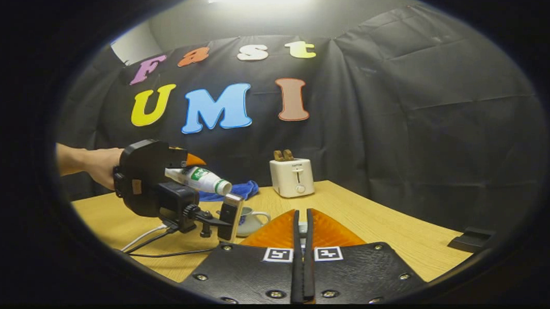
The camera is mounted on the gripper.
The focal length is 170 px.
In this picture, how far from the camera is the spot at pixel (249, 222)? Round it. Spell it out. Answer: Thirty centimetres.
Q: distance between the spot at pixel (329, 97) and the spot at pixel (249, 222)? Round it. Spell it out. Answer: Seventy-seven centimetres.
depth of the spot at pixel (280, 212)
Round it. Spell it out. Answer: Forty-three centimetres.
Give the depth of the spot at pixel (410, 82) relative to the camera. Round it. Spell it out. Answer: Forty centimetres.
the camera and the spot at pixel (298, 199) less than 40 centimetres apart? True or false? Answer: False.
